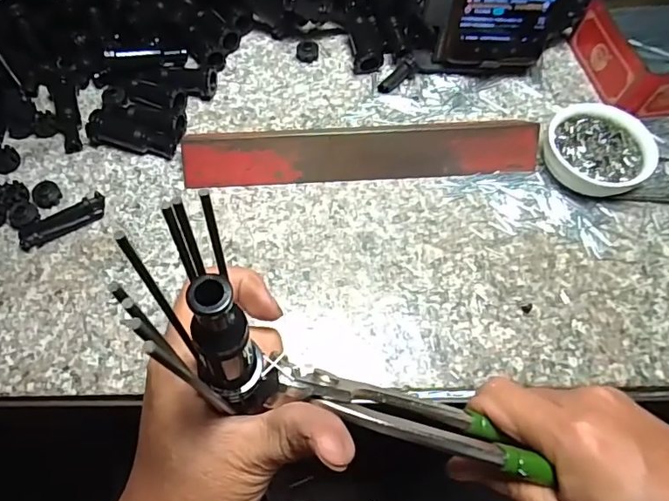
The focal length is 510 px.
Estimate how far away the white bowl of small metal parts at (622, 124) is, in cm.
36.9
